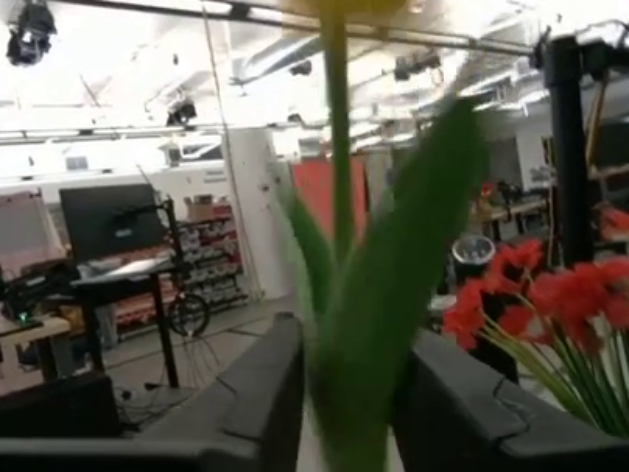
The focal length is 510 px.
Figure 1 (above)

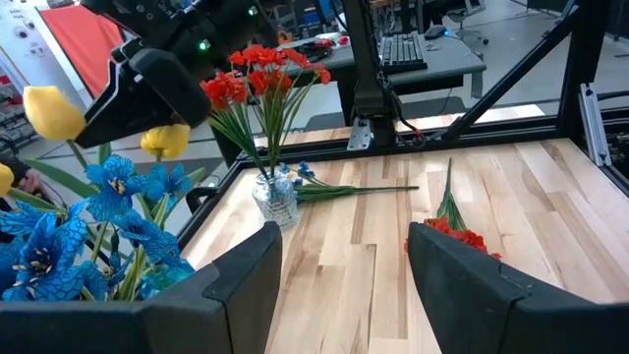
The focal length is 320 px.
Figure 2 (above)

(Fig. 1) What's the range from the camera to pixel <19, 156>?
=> 14.7 feet
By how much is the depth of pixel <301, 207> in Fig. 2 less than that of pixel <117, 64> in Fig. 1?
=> 13.1 feet
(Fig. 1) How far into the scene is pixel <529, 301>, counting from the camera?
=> 1.0 feet
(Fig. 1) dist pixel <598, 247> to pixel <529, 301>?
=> 2.2 feet
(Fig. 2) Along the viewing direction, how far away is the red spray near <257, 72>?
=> 1.6 feet
